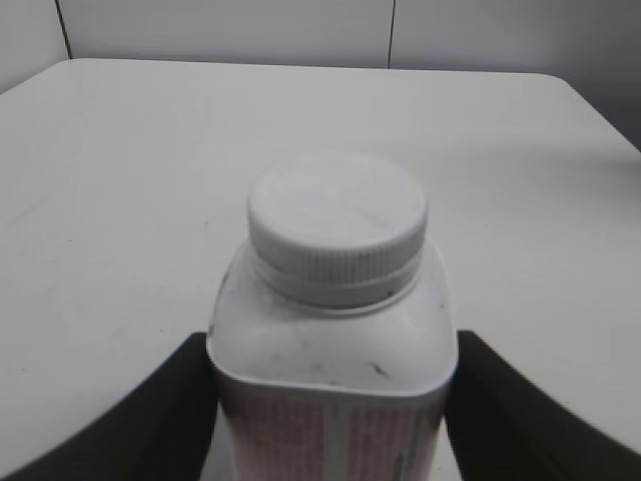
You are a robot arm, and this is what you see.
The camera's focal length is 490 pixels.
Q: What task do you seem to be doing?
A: I seem to be approaching a bottle, perhaps to grasp it, though no grip is visible yet.
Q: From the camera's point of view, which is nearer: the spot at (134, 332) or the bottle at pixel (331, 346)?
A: The bottle at pixel (331, 346)
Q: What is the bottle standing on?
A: A pale, flat tabletop
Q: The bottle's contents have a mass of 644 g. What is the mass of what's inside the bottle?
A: 644 g
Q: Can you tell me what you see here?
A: A white plastic bottle with a ribbed screw cap stands up close on an otherwise empty, pale tabletop.
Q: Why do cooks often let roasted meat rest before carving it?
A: Resting helps the meat hold on to its juices when it is cut.
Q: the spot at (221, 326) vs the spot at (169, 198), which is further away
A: The spot at (169, 198)
